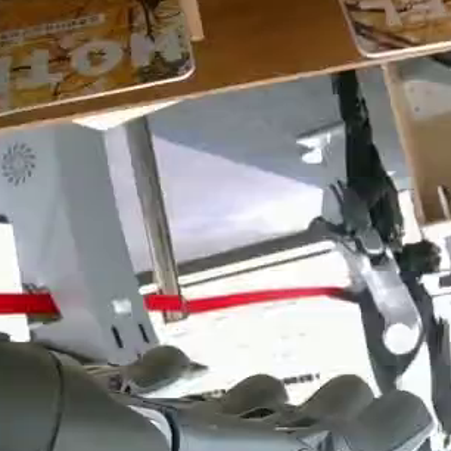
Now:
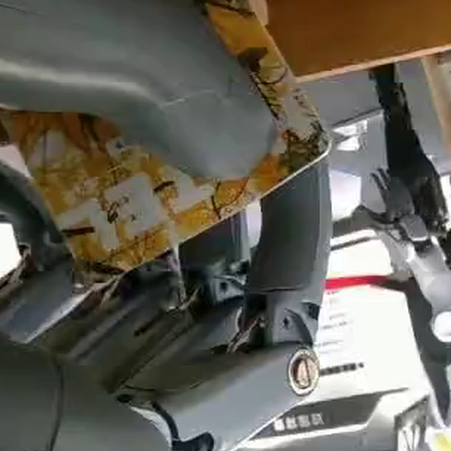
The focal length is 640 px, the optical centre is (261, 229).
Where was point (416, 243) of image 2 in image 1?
[371, 256]
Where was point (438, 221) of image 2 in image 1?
[394, 235]
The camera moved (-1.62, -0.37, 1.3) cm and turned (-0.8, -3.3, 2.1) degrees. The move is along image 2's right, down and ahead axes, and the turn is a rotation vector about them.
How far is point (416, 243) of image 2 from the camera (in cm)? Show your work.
Same point in image 1: (371, 256)
Lens distortion: small
Corrected for the turn = (371, 256) rotated by (0.8, 3.3, -2.1) degrees = (410, 243)
Parallax in x = 410 - 416 = -6 px, too small to triangulate
Estimated depth ≈ 178.6 cm
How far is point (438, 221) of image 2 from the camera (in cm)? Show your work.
Same point in image 1: (394, 235)
Lens distortion: small
Corrected for the turn = (394, 235) rotated by (0.8, 3.3, -2.1) degrees = (433, 220)
Parallax in x = 433 - 438 = -5 px, too small to triangulate
Estimated depth ≈ 189.6 cm
